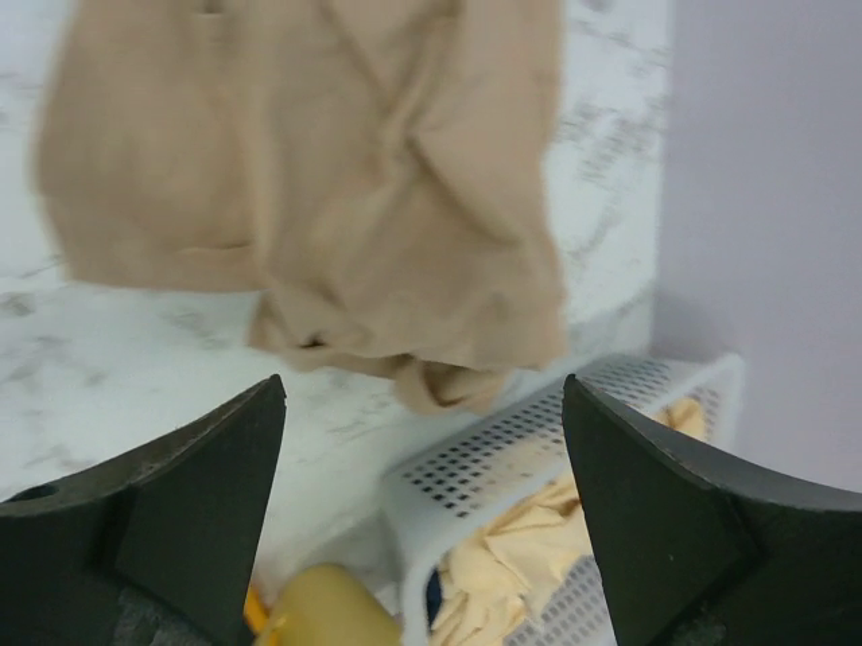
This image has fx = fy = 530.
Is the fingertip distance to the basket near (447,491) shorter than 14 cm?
no
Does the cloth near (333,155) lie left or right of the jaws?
left
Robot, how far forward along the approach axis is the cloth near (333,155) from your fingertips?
0.185 m
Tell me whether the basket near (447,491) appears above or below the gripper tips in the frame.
below
